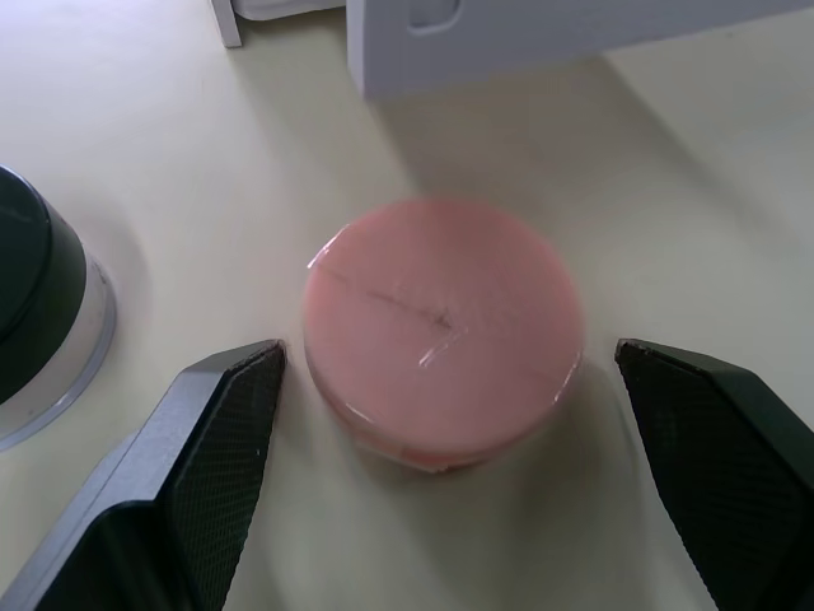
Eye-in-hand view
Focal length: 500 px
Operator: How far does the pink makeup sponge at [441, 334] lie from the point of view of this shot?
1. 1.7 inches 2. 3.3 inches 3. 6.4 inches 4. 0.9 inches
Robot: 2
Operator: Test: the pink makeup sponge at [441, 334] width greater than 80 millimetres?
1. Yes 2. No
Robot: 2
